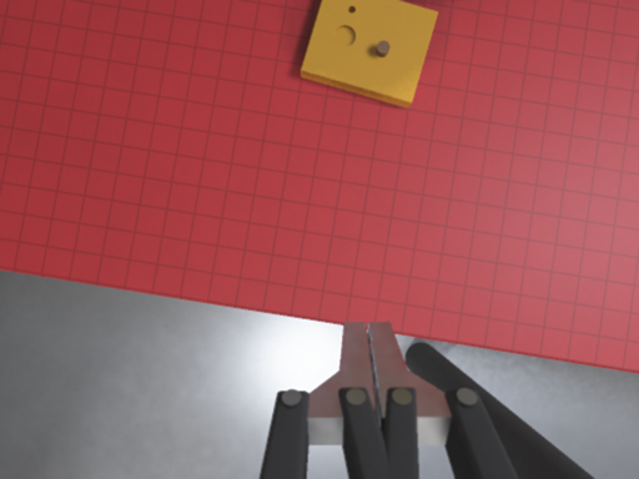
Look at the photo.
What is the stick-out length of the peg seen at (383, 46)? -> 0.7 centimetres
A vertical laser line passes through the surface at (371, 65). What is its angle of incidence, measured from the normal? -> 0 degrees
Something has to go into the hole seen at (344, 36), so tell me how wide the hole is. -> 1.6 centimetres
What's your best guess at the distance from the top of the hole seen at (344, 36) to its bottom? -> 0.3 centimetres
